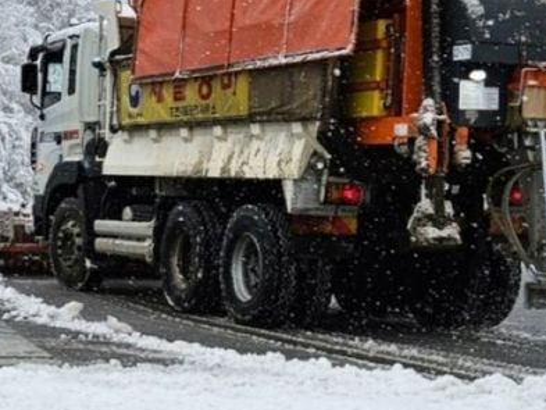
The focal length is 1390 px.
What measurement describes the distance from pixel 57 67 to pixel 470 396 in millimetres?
9736

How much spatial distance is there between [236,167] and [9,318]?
2.32 m

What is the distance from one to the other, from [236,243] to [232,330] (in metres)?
0.86

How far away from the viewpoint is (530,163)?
1031 cm

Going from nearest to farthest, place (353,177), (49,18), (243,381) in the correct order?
(243,381) → (353,177) → (49,18)

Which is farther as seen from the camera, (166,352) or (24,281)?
(24,281)

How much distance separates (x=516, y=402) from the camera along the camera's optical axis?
727 cm

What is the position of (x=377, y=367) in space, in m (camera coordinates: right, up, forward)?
(0.70, -1.10, 9.37)

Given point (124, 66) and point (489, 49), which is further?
point (124, 66)

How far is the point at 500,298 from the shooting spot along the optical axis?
12420 millimetres

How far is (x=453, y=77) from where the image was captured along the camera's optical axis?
1020 cm

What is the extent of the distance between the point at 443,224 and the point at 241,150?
230cm

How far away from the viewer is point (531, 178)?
10393 millimetres

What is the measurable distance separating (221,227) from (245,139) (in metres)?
1.06

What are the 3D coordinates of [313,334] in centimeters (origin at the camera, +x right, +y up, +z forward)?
(33, -107, 1147)

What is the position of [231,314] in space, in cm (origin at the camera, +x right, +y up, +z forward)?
(-37, -96, 1217)

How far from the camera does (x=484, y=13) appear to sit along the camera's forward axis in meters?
10.1

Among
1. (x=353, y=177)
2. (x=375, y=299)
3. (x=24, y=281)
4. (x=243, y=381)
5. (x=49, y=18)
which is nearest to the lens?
(x=243, y=381)

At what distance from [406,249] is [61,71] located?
570 centimetres

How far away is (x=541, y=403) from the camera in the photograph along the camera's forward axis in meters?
7.29

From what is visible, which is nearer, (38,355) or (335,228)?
(38,355)

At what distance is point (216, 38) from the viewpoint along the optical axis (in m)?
12.4

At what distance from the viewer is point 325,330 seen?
11966 millimetres
